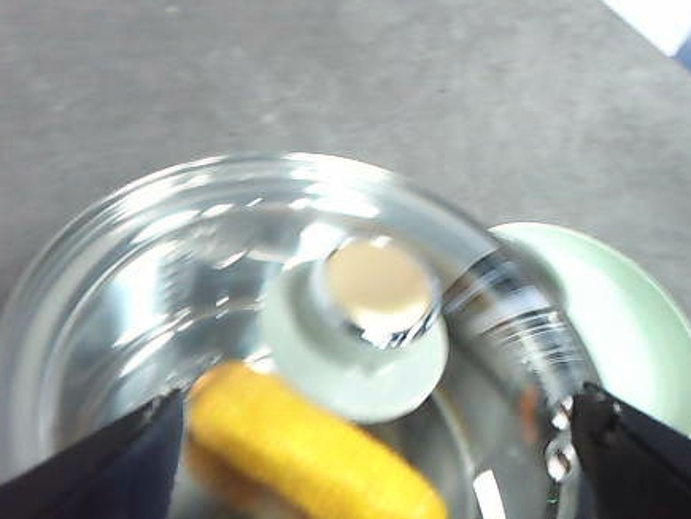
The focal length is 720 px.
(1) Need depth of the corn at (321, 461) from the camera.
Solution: 23.7 centimeters
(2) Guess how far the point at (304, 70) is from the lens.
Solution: 64.4 centimeters
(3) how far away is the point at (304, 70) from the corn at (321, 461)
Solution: 47.0 centimeters
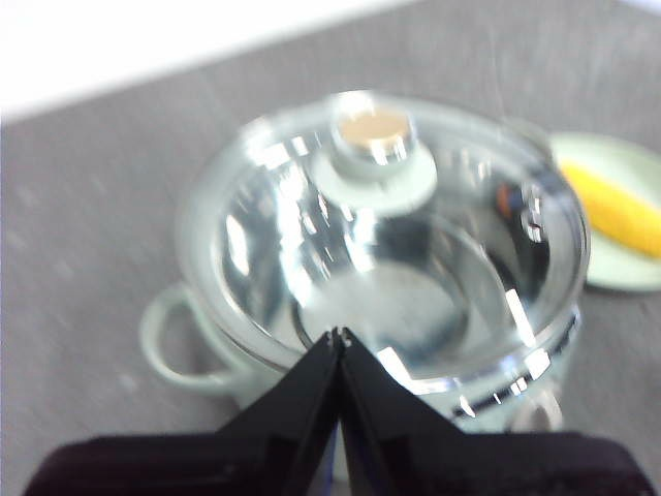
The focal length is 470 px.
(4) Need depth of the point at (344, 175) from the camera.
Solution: 25.6 centimeters
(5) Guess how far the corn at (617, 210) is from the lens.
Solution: 42.8 centimeters
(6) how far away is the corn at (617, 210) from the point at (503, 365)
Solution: 28.8 centimeters
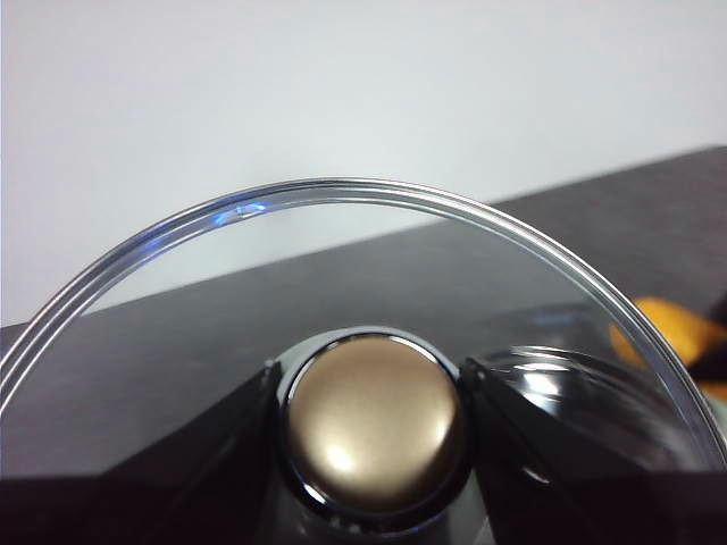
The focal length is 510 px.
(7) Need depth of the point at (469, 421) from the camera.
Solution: 11.3 centimeters
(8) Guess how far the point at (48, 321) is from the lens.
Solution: 16.4 centimeters
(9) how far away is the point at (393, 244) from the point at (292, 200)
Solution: 65.6 centimeters
